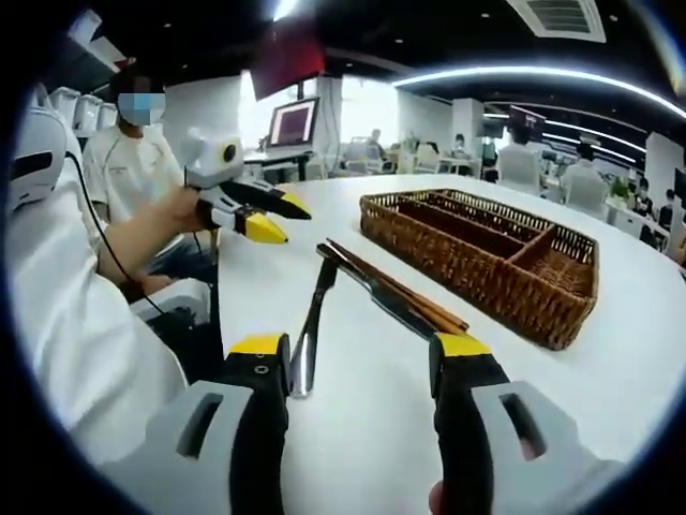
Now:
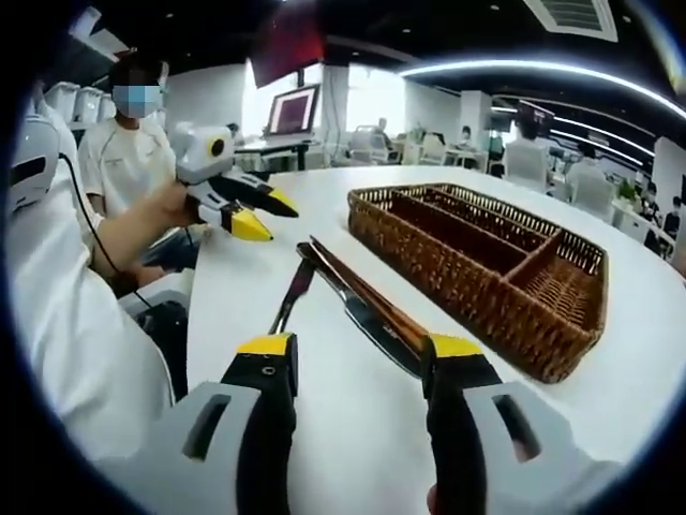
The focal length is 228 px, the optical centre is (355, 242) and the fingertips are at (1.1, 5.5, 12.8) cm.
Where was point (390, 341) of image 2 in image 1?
[416, 320]
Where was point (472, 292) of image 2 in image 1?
[480, 277]
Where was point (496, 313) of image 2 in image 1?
[502, 293]
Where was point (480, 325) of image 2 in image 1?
[489, 304]
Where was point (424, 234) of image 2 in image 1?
[435, 230]
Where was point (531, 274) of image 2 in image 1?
[529, 264]
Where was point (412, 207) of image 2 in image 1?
[418, 210]
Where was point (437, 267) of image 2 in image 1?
[448, 260]
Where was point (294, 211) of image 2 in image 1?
[307, 214]
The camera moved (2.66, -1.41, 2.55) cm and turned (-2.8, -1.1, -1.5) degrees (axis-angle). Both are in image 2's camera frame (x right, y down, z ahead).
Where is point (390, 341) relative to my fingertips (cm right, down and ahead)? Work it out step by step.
Match in image 1: (416, 320)
Lens distortion: too large to triangulate
Depth ≈ 15.7 cm
Right of the camera ≈ 2.7 cm
Down from the camera ≈ 7.4 cm
Offset = (right, down, depth) - fingertips = (2.7, 7.4, 15.7) - (1.1, 5.5, 12.8) = (1.6, 1.9, 2.9) cm
If I closed now, would that point be between the fingertips? no
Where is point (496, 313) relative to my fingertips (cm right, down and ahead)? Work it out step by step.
Match in image 1: (502, 293)
Lens distortion: too large to triangulate
Depth ≈ 13.7 cm
Right of the camera ≈ 10.3 cm
Down from the camera ≈ 5.2 cm
Offset = (right, down, depth) - fingertips = (10.3, 5.2, 13.7) - (1.1, 5.5, 12.8) = (9.2, -0.3, 0.9) cm
If I closed now, would that point be between the fingertips? no
